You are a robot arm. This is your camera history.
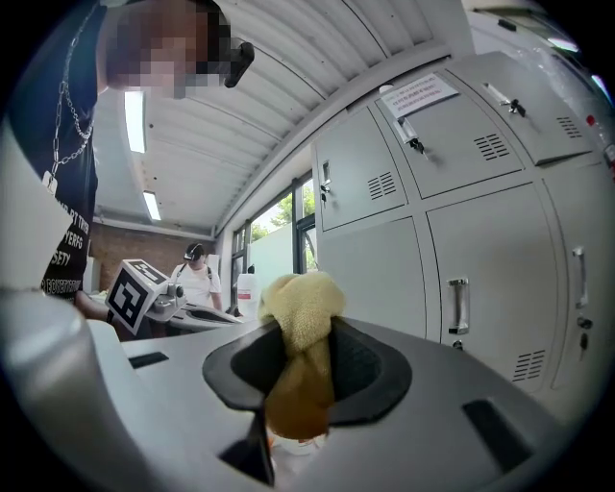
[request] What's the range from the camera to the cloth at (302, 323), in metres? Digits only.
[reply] 0.08
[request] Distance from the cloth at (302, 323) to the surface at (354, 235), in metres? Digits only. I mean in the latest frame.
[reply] 0.33
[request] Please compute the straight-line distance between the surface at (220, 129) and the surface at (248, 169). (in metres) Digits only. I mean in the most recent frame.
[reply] 0.79
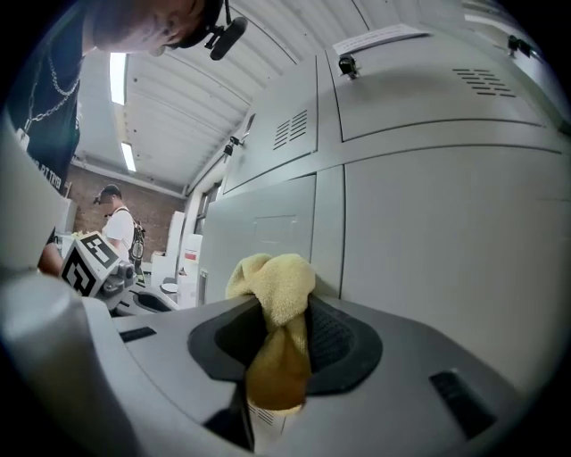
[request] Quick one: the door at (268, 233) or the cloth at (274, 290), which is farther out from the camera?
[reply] door
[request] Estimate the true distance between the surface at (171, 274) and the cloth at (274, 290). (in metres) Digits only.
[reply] 4.05
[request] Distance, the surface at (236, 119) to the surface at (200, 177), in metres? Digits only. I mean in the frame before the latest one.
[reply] 1.31
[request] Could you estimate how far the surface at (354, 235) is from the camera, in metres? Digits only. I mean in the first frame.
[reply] 0.38
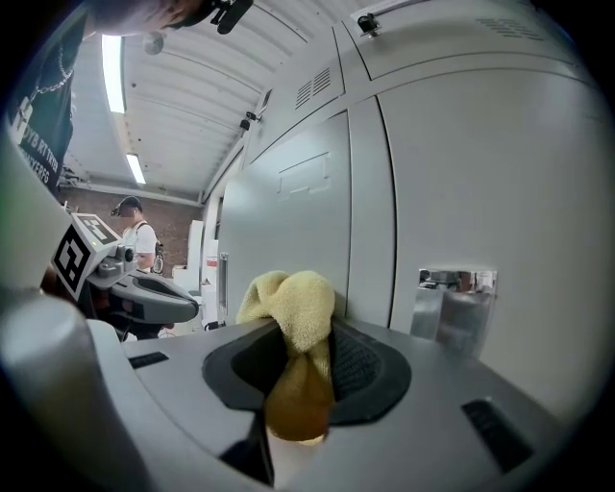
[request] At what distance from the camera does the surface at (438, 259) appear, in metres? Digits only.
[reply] 0.06
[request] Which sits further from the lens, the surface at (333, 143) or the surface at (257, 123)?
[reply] surface at (257, 123)
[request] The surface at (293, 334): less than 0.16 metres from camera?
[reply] Yes
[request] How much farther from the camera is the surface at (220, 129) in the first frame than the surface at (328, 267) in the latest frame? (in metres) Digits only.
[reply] 1.20
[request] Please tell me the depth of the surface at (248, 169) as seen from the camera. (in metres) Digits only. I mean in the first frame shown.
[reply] 2.06
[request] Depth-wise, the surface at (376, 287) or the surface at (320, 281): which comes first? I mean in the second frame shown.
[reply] surface at (376, 287)
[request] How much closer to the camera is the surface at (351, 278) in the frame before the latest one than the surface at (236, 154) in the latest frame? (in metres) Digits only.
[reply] 1.81
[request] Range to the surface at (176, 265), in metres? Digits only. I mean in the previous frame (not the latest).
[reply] 2.84
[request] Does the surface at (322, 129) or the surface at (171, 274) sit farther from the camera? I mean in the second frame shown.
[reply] surface at (171, 274)
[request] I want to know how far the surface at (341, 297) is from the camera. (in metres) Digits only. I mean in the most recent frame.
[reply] 0.10
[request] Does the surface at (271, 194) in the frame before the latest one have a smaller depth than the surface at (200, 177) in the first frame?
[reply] Yes
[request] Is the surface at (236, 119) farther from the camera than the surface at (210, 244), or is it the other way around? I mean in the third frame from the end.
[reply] surface at (210, 244)
